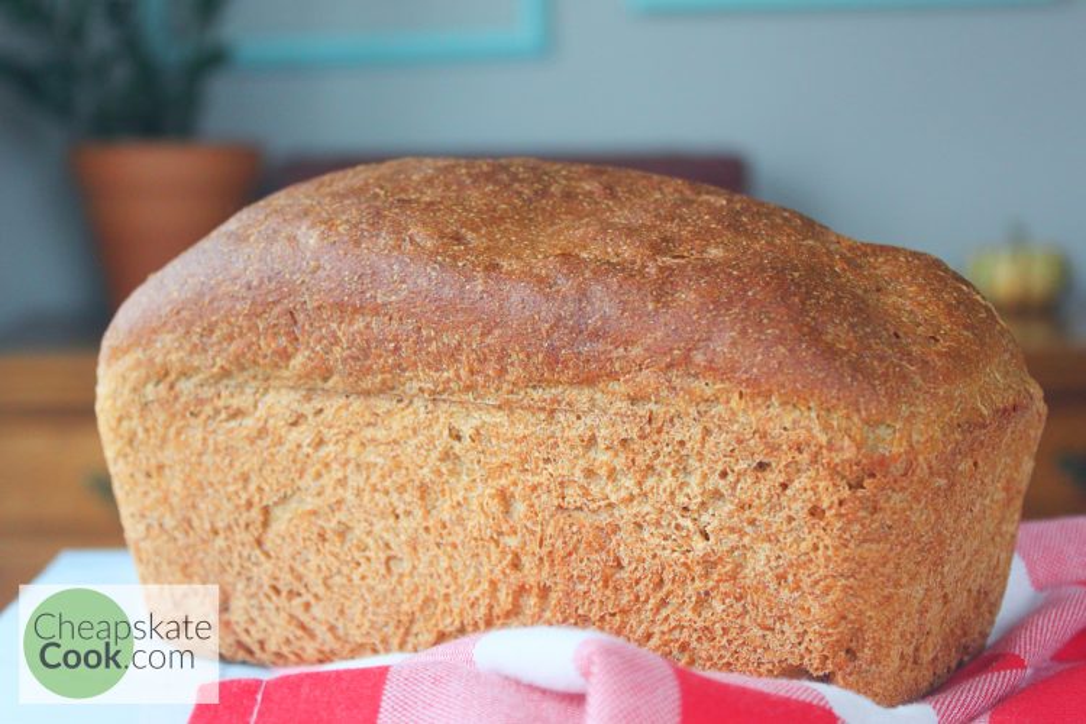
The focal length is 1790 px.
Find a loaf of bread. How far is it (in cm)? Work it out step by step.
Location: (568, 427)
Edges: (104, 384), (1031, 464)
Size in the image = √((1031 − 104)² + (464 − 384)²) = 930 px
Real size ≈ 24.9 cm
Depth = focal length × real size ÷ size in the image = 1790 × 24.9 ÷ 930 = 47.9 cm
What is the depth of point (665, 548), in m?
0.472
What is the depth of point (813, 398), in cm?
44.5
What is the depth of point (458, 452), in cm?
48.3
